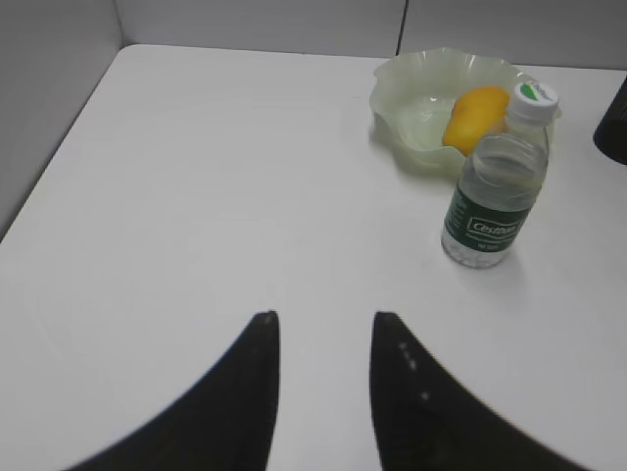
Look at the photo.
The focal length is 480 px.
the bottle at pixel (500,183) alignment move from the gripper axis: 13.9 centimetres right, then 3.3 centimetres down.
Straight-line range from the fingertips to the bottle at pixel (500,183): 29.4 centimetres.
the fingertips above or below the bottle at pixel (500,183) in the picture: Below.
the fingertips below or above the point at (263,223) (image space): Below.
